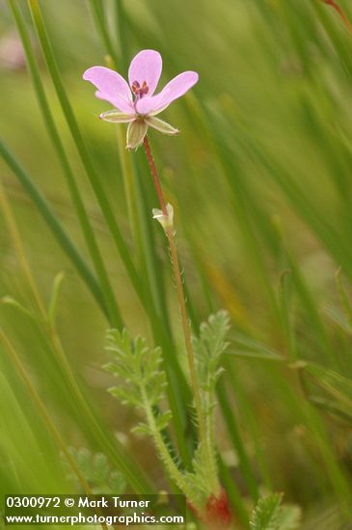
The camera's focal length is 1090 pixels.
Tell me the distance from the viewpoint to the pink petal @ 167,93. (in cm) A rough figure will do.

I'd say 11 centimeters.

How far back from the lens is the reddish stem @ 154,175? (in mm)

109 millimeters.

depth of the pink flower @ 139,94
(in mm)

The camera is 112 millimeters from the pink flower @ 139,94.

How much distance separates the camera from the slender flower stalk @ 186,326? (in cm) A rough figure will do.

Somewhere near 11 centimeters.

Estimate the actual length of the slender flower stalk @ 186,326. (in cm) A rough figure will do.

My estimate is 4 centimeters.

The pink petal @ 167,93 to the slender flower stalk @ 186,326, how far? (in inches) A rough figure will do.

About 1 inch.

